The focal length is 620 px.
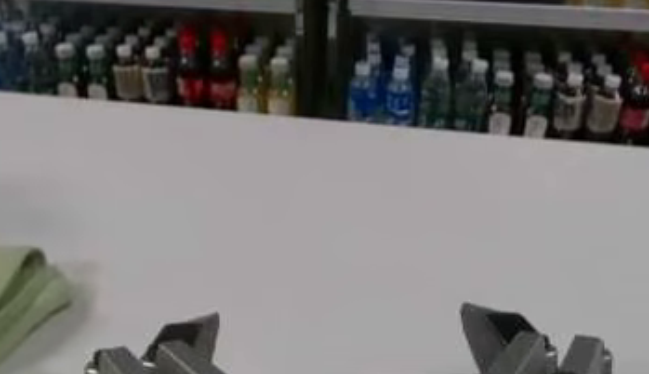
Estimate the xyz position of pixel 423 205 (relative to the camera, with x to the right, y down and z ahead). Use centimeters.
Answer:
(7.6, 1.4, 47.9)

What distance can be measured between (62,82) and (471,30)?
97.0 cm

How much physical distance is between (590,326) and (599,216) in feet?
0.41

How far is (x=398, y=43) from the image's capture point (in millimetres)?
1452

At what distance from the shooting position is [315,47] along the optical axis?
1213mm

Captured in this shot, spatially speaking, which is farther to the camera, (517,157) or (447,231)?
(517,157)

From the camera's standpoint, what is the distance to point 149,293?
392mm

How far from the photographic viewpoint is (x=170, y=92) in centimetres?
141.5

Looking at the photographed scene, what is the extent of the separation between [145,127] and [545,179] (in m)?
0.36

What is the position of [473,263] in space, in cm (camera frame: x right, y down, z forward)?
(10.2, 5.2, 42.1)

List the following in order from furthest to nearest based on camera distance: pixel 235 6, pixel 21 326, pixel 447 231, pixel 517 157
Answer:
pixel 235 6 > pixel 517 157 > pixel 447 231 > pixel 21 326

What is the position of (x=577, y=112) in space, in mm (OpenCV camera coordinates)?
(524, -154, 1273)

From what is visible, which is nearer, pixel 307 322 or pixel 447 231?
pixel 307 322

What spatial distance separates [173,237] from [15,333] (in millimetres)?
121

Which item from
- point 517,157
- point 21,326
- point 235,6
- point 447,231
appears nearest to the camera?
point 21,326

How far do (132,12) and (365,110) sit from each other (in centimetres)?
68.1

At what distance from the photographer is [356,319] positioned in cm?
37.6

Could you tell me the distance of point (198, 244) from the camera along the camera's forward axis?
0.43m

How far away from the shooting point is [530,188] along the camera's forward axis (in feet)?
1.65

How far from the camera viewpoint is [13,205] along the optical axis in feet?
1.54

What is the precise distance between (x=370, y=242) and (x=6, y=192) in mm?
289

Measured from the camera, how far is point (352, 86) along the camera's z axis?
1324mm
